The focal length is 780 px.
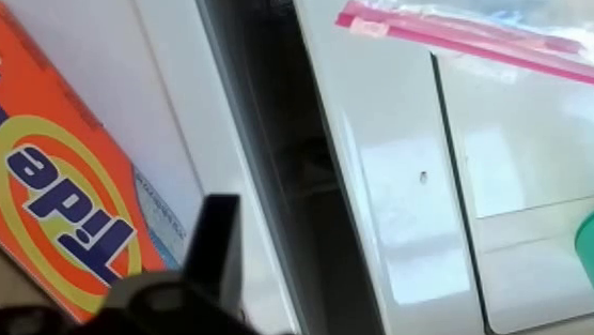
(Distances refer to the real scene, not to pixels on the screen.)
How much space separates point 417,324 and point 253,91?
240 millimetres

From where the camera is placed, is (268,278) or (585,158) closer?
(585,158)

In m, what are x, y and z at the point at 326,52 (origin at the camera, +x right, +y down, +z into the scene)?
(0.020, -0.080, 0.542)

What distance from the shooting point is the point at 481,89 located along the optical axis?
22.15 inches

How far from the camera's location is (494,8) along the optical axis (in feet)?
1.083

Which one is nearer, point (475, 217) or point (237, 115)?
point (237, 115)

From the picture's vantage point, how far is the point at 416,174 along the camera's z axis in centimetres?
59.5

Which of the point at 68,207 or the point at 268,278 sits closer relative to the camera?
the point at 68,207

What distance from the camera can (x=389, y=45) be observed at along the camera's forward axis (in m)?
0.542

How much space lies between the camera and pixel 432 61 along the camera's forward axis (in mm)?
551

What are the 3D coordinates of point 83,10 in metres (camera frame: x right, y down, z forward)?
(-0.141, -0.104, 0.517)

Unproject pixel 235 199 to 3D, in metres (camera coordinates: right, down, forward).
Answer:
(-0.012, 0.006, 0.150)

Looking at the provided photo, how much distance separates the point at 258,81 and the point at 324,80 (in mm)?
146

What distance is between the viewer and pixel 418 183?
0.598 meters

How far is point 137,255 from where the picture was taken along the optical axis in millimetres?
515

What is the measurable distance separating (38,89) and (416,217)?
0.970ft

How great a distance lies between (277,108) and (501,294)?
278mm

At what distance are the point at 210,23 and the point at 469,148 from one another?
0.697 feet

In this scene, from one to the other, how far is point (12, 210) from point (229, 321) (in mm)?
332

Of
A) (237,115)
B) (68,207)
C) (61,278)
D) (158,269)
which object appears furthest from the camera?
(237,115)

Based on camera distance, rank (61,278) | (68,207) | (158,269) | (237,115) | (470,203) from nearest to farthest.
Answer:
(61,278)
(68,207)
(158,269)
(237,115)
(470,203)

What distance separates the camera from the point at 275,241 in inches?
24.75

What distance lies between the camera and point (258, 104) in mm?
685
